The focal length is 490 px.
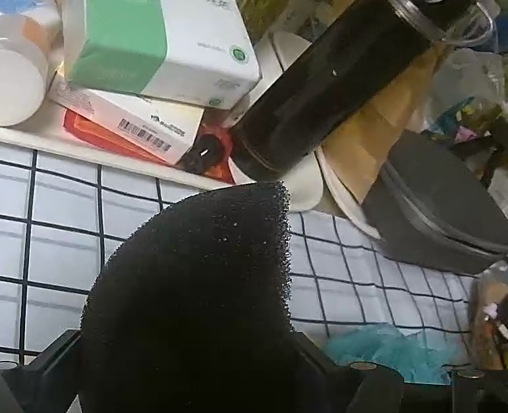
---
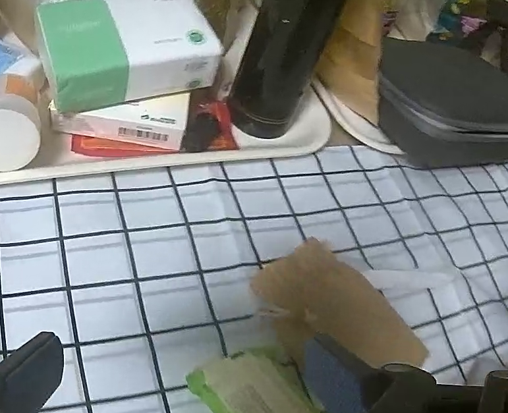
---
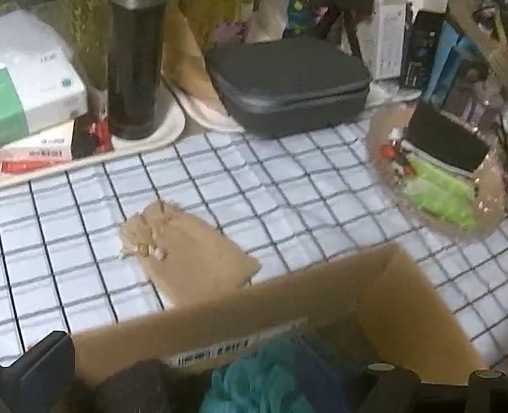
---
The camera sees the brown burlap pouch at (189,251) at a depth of 19.5 inches.
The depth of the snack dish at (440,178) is 23.9 inches.
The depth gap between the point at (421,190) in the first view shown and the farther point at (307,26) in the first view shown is 10.0 inches.
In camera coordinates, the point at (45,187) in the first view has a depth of 11.2 inches.
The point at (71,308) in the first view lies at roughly 10.0 inches from the camera.
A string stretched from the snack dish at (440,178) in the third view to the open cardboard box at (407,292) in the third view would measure 12.6 inches.
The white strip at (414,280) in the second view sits 15.5 inches from the camera.
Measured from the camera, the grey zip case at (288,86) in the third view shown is 23.8 inches away.
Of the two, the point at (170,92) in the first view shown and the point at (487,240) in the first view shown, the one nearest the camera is the point at (170,92) in the first view shown.
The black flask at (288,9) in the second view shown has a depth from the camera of 13.9 inches.
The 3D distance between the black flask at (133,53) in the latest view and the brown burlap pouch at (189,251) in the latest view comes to 9.0 inches.
